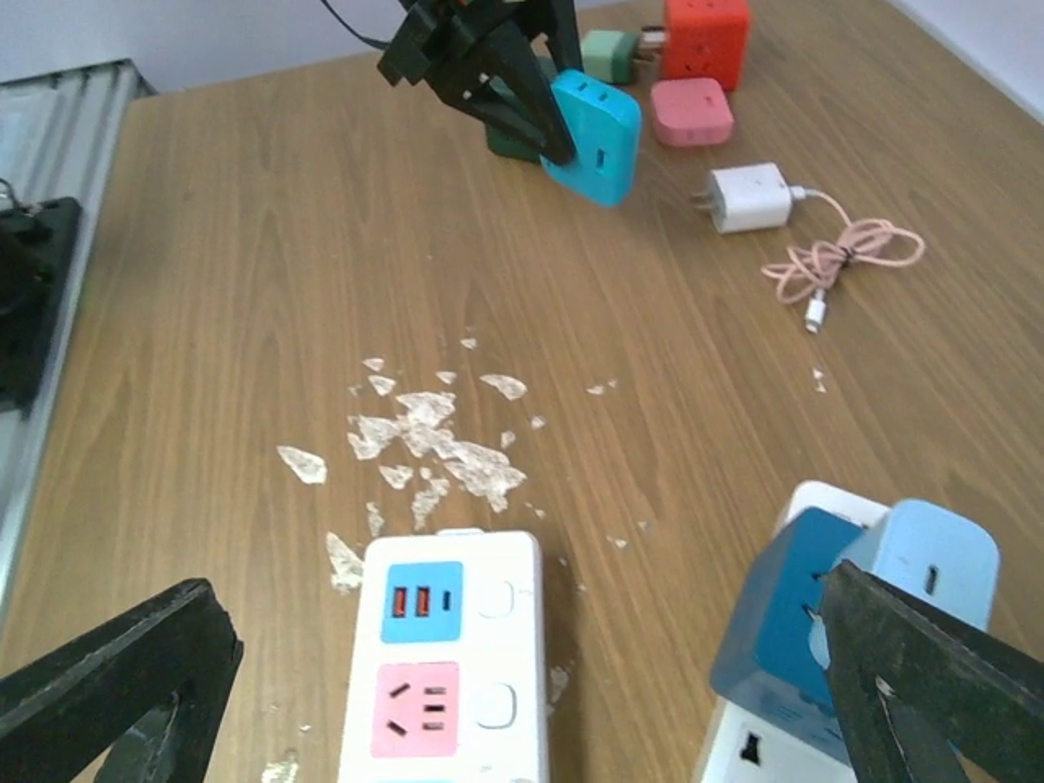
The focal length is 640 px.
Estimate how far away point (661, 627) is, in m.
0.287
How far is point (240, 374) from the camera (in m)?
0.390
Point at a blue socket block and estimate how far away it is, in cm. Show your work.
Location: (604, 115)
Endpoints: (584, 197), (599, 82)
Size in the image = √((599 − 584)² + (197 − 82)²) = 116 px
Actual size ≈ 6.0 cm
Depth = focal length × actual size / size in the image = 640 × 6.0 / 116 = 33.1 cm
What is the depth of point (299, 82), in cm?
58.1
